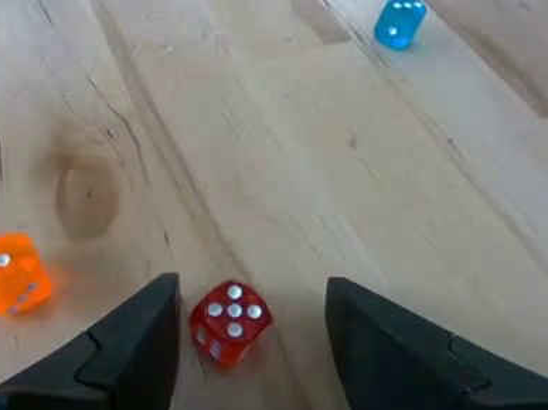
Going straight from the red die at (228, 324) to the bench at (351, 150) covers 3.0in.
For the red die, the width is 0.7in.
When the bench and the red die are compared by camera distance, the farther is the bench.
